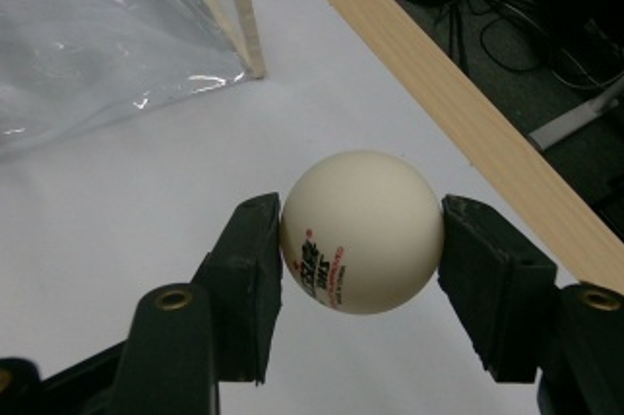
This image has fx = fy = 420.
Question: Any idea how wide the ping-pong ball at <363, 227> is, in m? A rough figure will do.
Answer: The real-world width of the ping-pong ball at <363, 227> is close to 0.03 m.

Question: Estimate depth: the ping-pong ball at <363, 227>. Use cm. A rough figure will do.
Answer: In camera coordinates, the ping-pong ball at <363, 227> has a depth of 8 cm.

